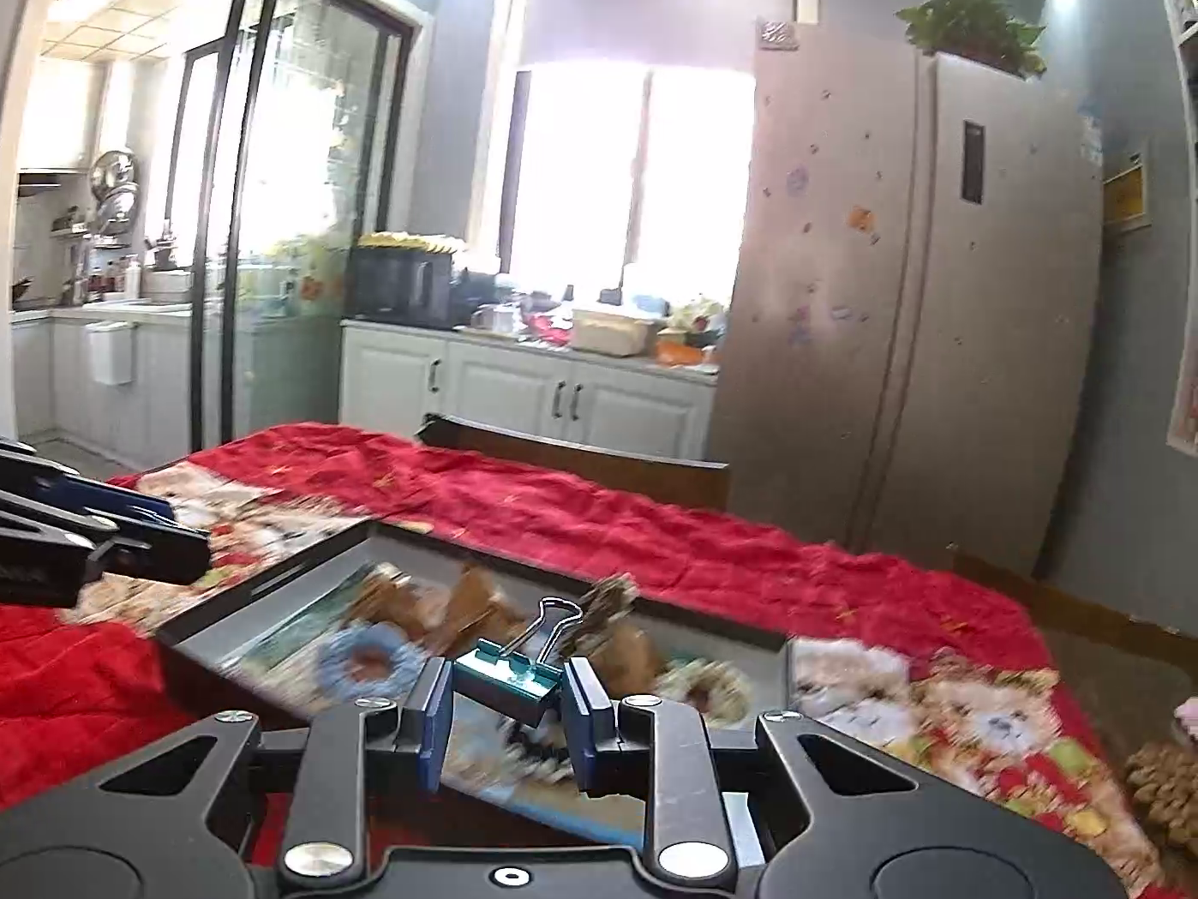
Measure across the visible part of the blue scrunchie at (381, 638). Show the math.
Actual size ≈ 6.3 cm
Opposite edges: (317, 663), (427, 659)
Size in pixels = √((427 − 317)² + (663 − 659)²) = 110 px
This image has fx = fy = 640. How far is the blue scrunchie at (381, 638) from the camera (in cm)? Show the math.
Distance from the camera = focal length × actual size / size in pixels = 640 × 6.3 / 110 = 36.7 cm
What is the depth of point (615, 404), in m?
1.90
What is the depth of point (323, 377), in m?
2.38
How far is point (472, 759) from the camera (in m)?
0.30
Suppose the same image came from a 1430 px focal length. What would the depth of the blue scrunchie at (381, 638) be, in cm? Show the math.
Distance from the camera = focal length × actual size / size in pixels = 1430 × 6.3 / 110 = 81.9 cm
